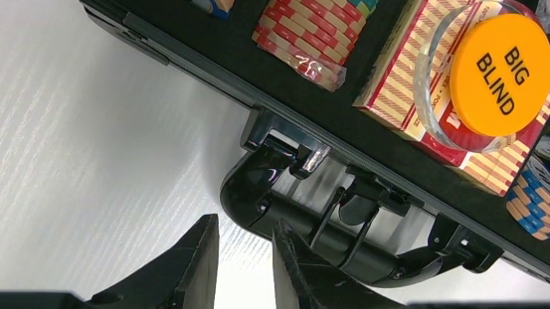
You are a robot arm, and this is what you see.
Straight-line range from the fingertips to the orange Big Blind disc at (501, 66): 12.2 cm.
